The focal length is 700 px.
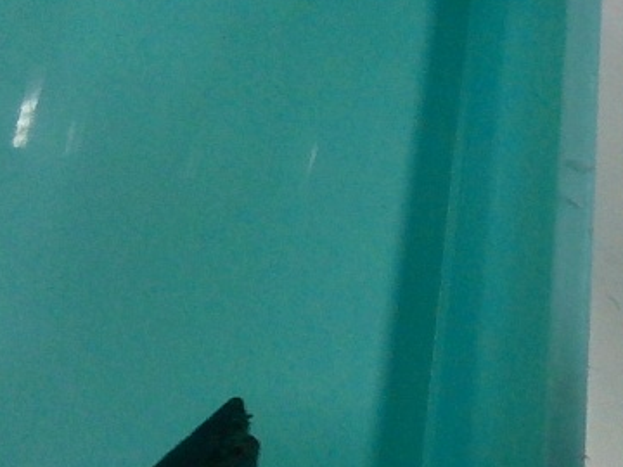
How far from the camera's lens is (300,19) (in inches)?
7.71

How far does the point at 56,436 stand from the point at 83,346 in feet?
0.07

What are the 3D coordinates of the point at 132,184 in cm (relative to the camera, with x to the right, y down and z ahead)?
(-4.5, -1.2, 18.6)

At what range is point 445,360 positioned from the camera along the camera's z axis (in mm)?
159

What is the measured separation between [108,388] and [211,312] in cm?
2.9

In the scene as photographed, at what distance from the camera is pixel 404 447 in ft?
0.51

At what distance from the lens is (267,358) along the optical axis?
0.545 ft

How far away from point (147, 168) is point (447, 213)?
77mm

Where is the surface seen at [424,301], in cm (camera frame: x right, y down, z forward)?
(2.7, 1.7, 16.6)

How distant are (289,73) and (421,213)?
5.3 centimetres

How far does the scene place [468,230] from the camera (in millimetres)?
161

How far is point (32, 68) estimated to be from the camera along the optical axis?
0.658ft

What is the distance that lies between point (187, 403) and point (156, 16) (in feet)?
0.35

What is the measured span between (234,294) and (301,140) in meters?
0.04

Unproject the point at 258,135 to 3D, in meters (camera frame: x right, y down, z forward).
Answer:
(-0.013, -0.025, 0.186)

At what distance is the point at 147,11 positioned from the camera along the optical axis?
0.20 metres

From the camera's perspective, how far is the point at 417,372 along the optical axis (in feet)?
0.53

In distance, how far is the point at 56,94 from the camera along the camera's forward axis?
0.20m
